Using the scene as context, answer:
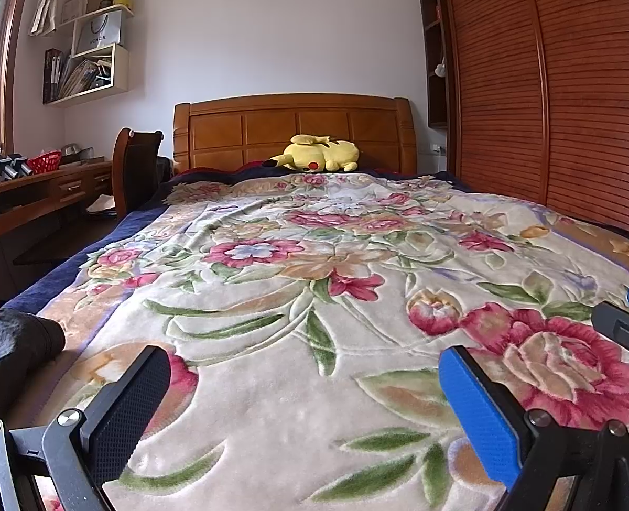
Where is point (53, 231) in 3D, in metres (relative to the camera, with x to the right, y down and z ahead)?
(-1.210, -0.118, 1.145)

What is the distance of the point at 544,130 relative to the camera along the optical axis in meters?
0.911

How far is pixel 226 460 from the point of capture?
0.656 ft

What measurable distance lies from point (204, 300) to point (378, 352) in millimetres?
259

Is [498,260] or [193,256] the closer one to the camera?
[498,260]

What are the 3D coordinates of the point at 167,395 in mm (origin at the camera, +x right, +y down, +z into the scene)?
(-135, 130, 259)

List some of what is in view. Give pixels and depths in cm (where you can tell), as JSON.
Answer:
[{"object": "slatted wooden wardrobe", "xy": [574, 91]}, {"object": "yellow plush toy", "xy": [317, 153], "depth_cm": 158.4}, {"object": "chair", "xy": [134, 169], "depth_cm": 111.7}, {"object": "wooden headboard", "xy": [290, 128], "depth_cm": 172.3}, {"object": "floral blanket", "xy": [312, 274], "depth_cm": 54.0}, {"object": "desk", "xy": [23, 196]}]

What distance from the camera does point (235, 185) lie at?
1.445 meters

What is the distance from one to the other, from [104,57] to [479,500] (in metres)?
2.199

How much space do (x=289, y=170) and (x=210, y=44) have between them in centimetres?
97.2

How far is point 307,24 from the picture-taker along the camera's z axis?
1.610 m

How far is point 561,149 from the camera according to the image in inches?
33.25

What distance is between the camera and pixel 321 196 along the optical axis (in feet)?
4.398

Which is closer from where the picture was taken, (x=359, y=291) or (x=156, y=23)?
(x=359, y=291)

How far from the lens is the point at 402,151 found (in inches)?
72.09

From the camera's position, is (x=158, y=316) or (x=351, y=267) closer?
(x=158, y=316)

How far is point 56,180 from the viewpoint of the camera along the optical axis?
1097 millimetres

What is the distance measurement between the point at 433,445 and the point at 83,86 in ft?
7.069
